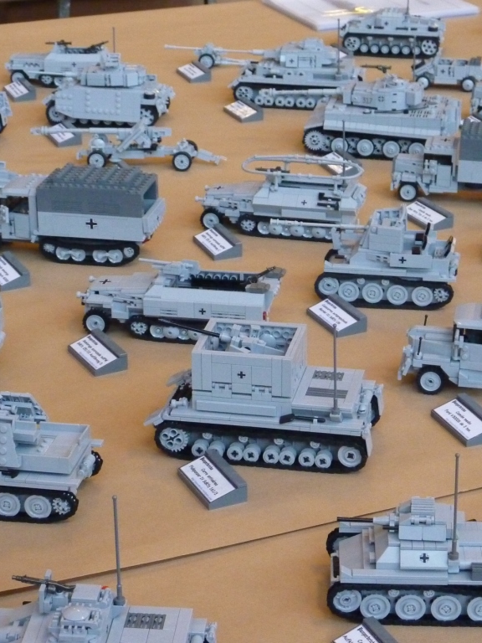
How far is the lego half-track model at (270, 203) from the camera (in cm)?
172.7
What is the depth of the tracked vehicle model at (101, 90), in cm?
200.7
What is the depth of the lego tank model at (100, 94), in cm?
200.7
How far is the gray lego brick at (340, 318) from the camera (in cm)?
151.8
